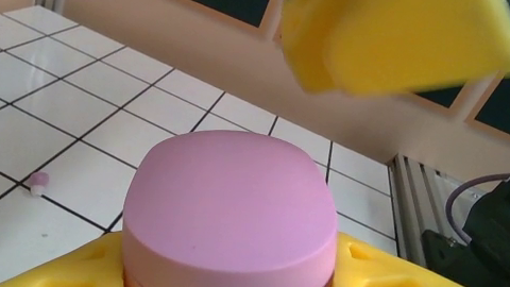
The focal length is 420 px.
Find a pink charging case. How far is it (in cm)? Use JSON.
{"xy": [231, 226], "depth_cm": 6.7}
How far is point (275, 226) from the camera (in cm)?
6.8
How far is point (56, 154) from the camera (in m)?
0.459
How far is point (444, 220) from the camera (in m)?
0.608
